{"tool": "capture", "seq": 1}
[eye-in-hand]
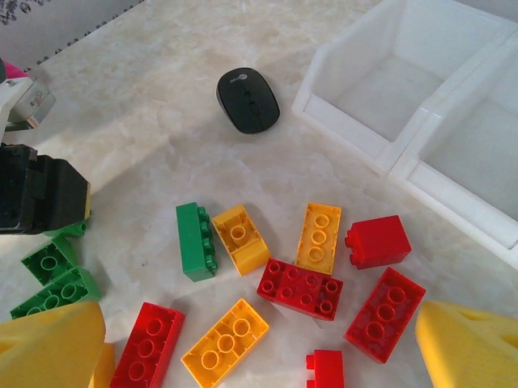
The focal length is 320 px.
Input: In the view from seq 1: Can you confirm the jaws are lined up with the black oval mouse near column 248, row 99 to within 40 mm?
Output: yep
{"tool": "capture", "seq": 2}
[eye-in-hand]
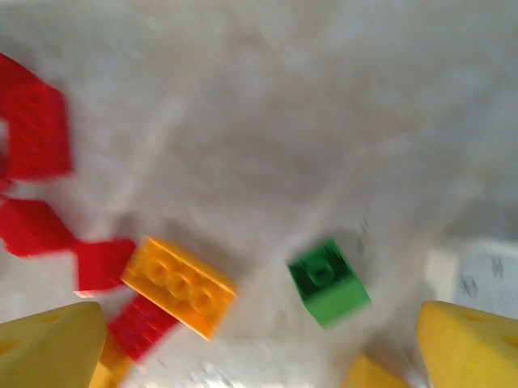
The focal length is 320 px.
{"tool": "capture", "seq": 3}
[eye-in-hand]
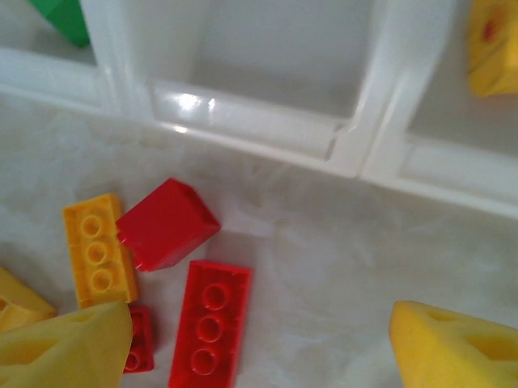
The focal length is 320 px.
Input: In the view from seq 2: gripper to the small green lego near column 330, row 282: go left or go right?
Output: right
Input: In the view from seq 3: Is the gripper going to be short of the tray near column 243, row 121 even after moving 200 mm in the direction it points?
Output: nope
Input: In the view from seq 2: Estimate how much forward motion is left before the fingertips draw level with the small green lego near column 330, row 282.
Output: 64 mm
